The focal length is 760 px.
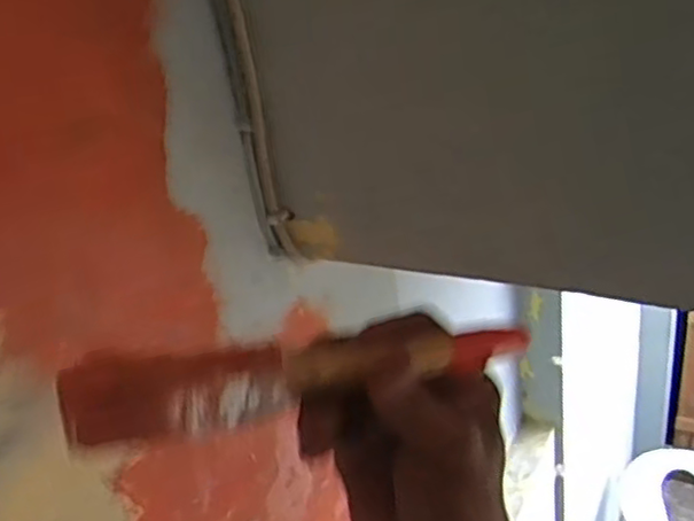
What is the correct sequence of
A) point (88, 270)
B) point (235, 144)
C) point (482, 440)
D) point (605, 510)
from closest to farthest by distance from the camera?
point (482, 440)
point (88, 270)
point (235, 144)
point (605, 510)

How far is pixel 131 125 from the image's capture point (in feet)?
1.547

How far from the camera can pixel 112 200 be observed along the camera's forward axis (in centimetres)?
47.0

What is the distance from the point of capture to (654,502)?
2.409 meters

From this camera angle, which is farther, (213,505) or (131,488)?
(213,505)

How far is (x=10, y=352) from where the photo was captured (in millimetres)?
425

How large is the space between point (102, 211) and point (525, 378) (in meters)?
1.283

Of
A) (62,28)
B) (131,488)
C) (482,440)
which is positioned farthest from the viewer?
(131,488)

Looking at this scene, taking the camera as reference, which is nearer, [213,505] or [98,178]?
[98,178]

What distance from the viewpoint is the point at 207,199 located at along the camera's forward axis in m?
0.583

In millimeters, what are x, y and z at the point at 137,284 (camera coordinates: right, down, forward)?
(-138, 16, 504)

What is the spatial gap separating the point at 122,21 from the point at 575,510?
8.525ft

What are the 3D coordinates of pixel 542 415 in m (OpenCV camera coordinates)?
(0.422, 0.337, 1.632)

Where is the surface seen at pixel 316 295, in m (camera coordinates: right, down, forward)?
(-0.029, 0.033, 0.722)

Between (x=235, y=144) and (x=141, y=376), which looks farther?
(x=235, y=144)

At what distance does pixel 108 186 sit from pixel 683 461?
8.219 feet

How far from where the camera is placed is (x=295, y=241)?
2.052 feet

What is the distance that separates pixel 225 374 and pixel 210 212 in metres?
0.314

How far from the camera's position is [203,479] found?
0.574m

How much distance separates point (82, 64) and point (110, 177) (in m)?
0.069

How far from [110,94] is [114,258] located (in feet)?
0.332

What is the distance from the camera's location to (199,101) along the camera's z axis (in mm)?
556

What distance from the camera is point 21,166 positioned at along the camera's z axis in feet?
1.346
